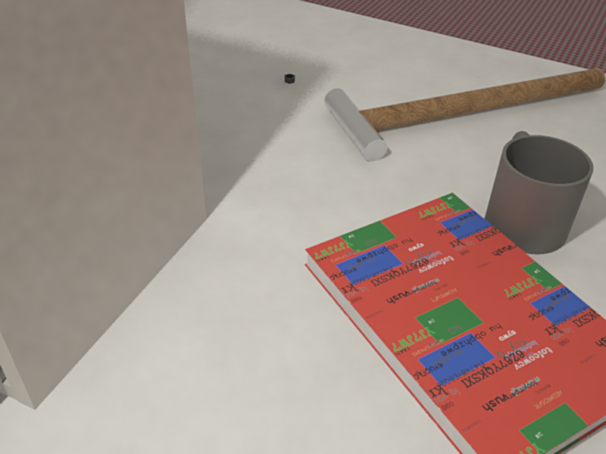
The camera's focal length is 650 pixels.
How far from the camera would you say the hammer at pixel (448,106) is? ~0.723 meters
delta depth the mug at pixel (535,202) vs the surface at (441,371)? ~0.084 meters
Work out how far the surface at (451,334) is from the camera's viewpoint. ~0.479 meters
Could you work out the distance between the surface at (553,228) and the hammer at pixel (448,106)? ~0.223 meters
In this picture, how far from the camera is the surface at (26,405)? ~0.447 meters
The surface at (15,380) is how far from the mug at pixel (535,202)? ~0.416 meters
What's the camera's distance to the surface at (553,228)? ~0.554 meters
